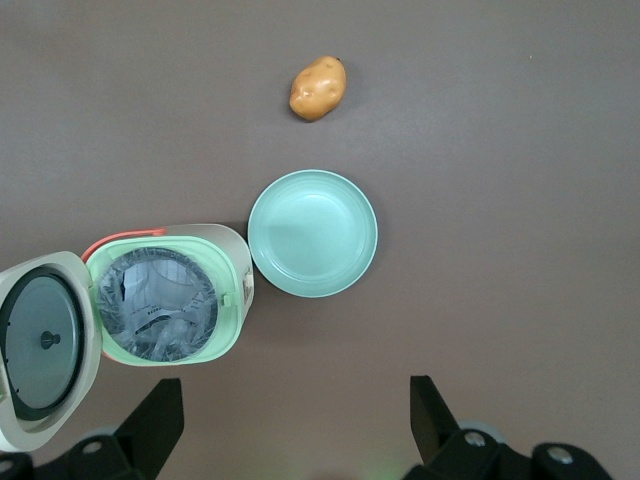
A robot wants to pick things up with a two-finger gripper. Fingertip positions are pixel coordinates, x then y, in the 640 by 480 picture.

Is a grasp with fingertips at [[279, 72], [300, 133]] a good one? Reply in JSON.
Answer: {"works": false, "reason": "slips"}

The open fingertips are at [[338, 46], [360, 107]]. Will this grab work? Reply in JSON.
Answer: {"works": false, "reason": "slips"}

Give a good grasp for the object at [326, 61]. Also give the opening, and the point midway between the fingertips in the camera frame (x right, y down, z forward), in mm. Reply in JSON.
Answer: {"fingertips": [[300, 65], [335, 117]], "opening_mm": 87, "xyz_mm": [-8, -215, 553]}

